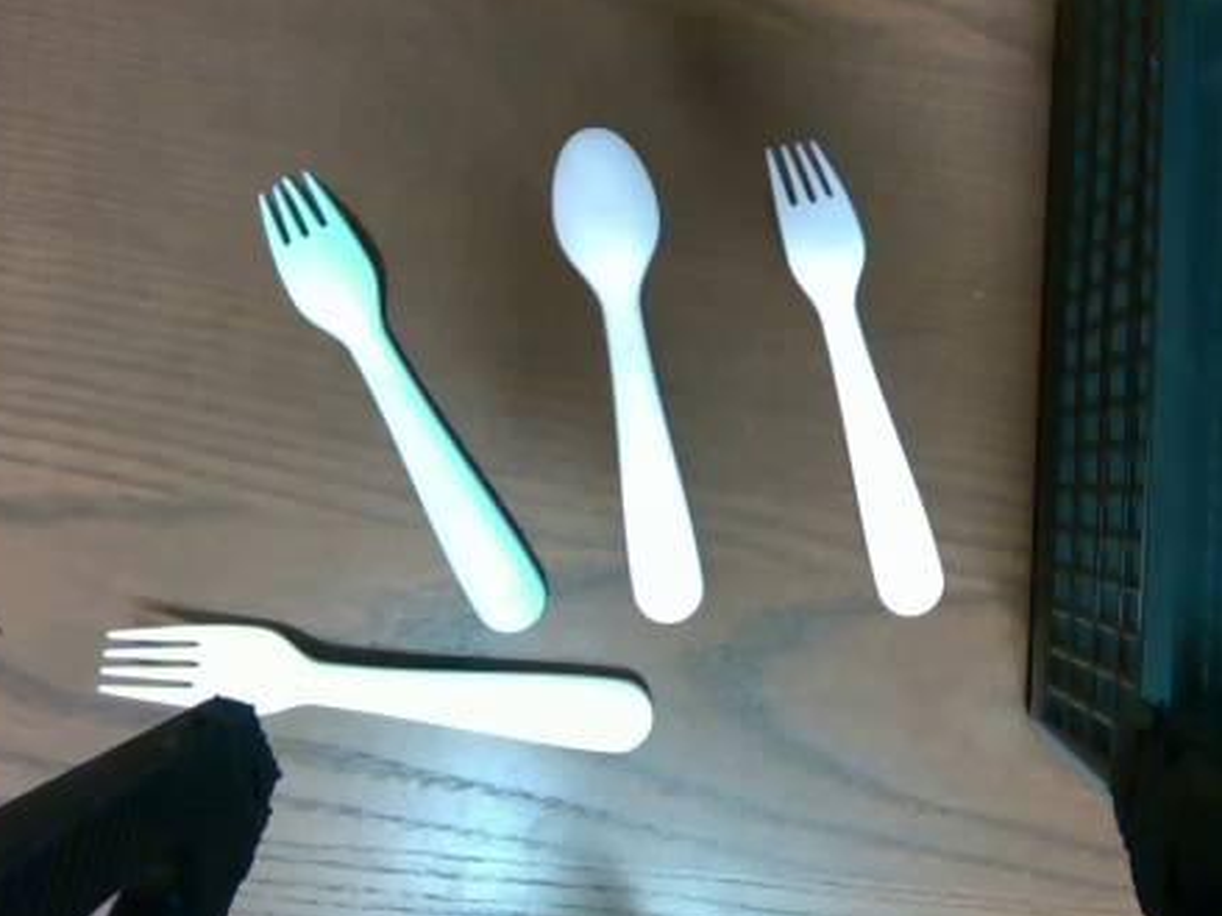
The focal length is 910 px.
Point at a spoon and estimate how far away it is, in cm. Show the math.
Pixel: (602, 193)
Opposite edges: (595, 128), (657, 622)
Size in pixels = √((657 - 595)² + (622 - 128)²) = 498 px
Physical size ≈ 16.1 cm
Distance from the camera = focal length × physical size / size in pixels = 910 × 16.1 / 498 = 29.4 cm
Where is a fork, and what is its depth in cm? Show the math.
Pixel: (819, 221)
Opposite edges: (797, 147), (925, 611)
Size in pixels = √((925 - 797)² + (611 - 147)²) = 481 px
Physical size ≈ 15.9 cm
Distance from the camera = focal length × physical size / size in pixels = 910 × 15.9 / 481 = 30.1 cm
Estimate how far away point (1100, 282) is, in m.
0.271
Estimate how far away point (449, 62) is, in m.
0.292
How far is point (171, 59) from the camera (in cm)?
28.4
